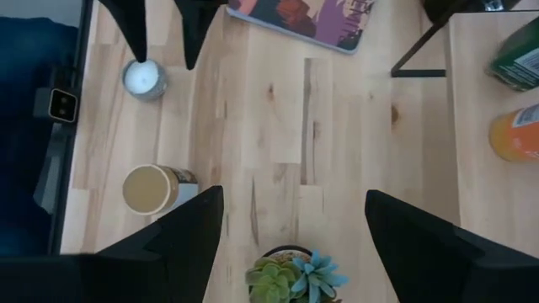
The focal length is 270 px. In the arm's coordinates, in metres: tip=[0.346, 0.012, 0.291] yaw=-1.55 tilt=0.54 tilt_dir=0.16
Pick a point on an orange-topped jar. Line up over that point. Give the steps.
Orange-topped jar: pixel (515, 126)
Spot straight below the gripper: (295, 201)
Error right in the image: about 0.182 m
Error up in the image: about 0.060 m
Image right, in the arm's axes = (cos(yaw), sin(yaw)) = (cos(-1.55), sin(-1.55)) = (0.021, -1.000)
Image up, in the arm's axes = (-sin(yaw), cos(yaw)) = (1.000, 0.021)
Move = error right * image right + error up * image up = 0.182 * (0.021, -1.000) + 0.060 * (1.000, 0.021) = (0.064, -0.181) m
New position = tip + move = (0.346, 0.012) + (0.064, -0.181) = (0.410, -0.169) m
Length of the move = sqrt(0.064^2 + (-0.181)^2) = 0.192 m
Lined up before moving (within 0.02 m)? 0.192 >= 0.02, so no
